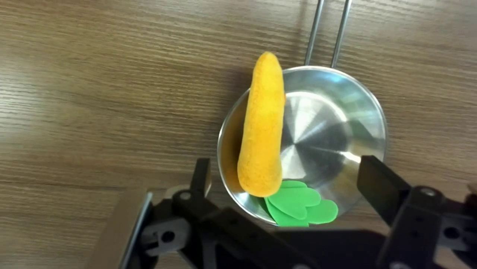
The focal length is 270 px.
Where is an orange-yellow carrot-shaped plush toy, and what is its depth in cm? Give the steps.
Position in the image: (259, 165)
Edge pixels: (258, 196), (264, 52)
Span in the image = sqrt((264 - 258)**2 + (196 - 52)**2) = 144 px
True span ~ 10.5 cm
Depth = focal length * true span / span in the image = 270 * 10.5 / 144 = 19.7 cm
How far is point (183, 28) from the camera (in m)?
0.217
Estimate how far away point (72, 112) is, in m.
0.237
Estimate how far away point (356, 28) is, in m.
0.224
